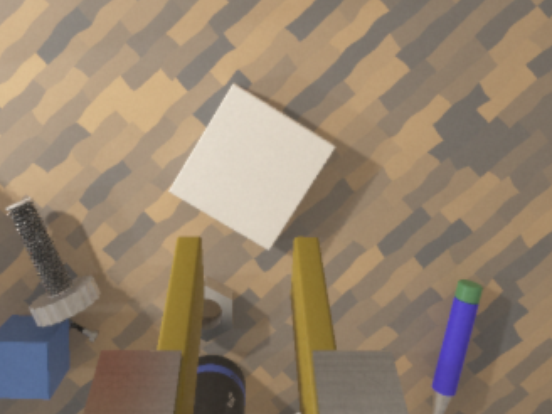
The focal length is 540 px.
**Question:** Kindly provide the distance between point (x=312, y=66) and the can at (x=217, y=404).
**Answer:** ~24.3 cm

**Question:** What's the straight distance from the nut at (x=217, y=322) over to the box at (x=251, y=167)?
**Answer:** ~12.3 cm

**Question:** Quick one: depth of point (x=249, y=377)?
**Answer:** ~44.3 cm

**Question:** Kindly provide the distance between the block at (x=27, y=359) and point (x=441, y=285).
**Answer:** ~31.1 cm

